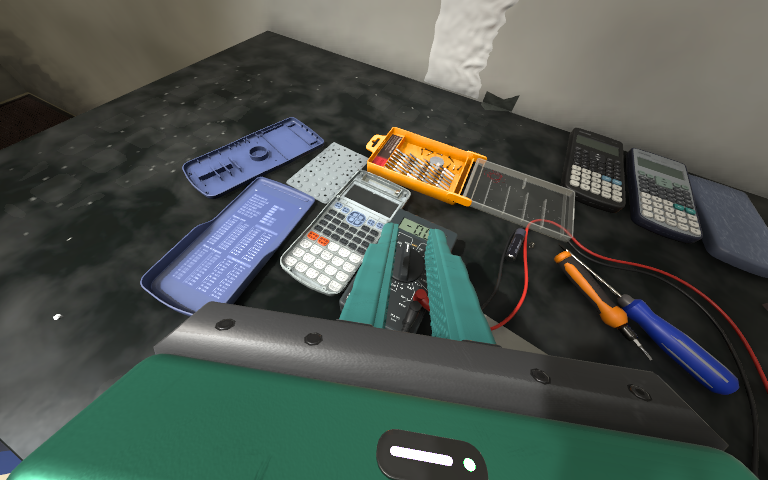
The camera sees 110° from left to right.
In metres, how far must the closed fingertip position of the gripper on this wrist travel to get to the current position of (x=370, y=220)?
0.101

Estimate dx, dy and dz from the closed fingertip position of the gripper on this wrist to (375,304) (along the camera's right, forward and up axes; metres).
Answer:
(-0.025, -0.102, -0.025)

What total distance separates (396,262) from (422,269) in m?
0.024

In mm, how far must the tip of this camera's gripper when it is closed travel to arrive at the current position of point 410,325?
65

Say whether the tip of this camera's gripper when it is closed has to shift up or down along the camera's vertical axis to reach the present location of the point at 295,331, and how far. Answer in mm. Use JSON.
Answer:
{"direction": "down", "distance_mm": 24}

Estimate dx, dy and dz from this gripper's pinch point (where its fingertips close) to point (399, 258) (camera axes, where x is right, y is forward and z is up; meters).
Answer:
(-0.007, 0.041, -0.017)

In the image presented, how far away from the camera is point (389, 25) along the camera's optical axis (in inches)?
17.71

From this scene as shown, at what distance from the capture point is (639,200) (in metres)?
0.340

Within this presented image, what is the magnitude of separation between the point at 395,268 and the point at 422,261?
2.7 cm

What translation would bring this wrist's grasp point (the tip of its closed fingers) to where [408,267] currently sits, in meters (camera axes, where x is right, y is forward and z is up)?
(0.000, 0.029, -0.024)

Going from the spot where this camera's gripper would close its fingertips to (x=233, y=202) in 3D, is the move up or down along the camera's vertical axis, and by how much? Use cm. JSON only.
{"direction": "up", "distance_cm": 4.2}

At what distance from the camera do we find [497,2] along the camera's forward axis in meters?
0.367

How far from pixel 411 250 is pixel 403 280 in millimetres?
33

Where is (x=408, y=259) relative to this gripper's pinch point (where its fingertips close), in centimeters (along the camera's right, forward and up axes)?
(0.0, 3.3, -1.7)

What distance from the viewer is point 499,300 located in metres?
0.262

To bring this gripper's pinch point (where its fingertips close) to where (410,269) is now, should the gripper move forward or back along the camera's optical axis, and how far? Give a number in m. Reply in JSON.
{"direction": "forward", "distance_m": 0.035}

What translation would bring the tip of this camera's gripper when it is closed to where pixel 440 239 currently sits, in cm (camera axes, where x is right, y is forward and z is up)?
(1.6, -2.6, 0.1)

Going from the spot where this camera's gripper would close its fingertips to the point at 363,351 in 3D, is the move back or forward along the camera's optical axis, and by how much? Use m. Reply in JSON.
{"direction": "back", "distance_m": 0.138}

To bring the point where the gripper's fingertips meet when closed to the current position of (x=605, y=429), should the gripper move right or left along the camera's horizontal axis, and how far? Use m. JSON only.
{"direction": "right", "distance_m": 0.025}

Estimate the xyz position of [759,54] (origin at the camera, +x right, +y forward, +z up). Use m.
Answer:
(0.418, 0.300, 0.206)
